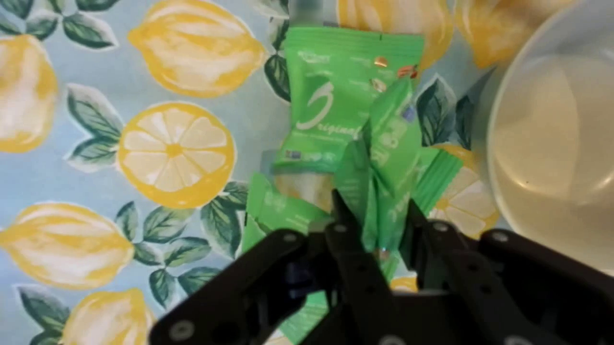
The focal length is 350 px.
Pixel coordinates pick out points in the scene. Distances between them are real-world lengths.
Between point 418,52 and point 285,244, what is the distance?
0.169 m

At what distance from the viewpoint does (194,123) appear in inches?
9.39

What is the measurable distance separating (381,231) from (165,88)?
176 millimetres

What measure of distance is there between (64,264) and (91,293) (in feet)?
0.096

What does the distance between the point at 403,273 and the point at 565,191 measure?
12.5cm

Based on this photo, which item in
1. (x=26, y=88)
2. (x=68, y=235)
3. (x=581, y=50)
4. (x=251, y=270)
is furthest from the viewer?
(x=68, y=235)

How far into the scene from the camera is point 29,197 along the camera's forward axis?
0.251 metres

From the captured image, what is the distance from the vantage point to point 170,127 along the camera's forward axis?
23.9 centimetres

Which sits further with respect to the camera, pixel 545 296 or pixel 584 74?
pixel 584 74

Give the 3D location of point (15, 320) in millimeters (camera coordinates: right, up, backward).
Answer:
(-225, -113, -270)

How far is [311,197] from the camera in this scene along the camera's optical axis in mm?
249

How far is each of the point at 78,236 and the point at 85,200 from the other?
2.9 cm

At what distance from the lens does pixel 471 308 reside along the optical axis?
0.267 ft

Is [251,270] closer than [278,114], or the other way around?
[251,270]

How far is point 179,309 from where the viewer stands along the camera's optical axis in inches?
3.47

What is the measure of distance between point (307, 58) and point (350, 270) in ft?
0.523

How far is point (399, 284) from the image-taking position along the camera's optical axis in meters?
0.260

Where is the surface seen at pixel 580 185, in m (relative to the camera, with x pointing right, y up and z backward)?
(0.186, -0.009, -0.241)

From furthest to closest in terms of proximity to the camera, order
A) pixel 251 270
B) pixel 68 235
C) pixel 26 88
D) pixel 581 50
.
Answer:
pixel 68 235, pixel 26 88, pixel 581 50, pixel 251 270

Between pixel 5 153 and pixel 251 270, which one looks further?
pixel 5 153

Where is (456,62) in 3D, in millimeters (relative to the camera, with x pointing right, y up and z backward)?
(97, 72, -229)

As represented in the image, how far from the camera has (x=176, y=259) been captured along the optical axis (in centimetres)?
25.9

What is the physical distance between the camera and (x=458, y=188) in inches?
9.68
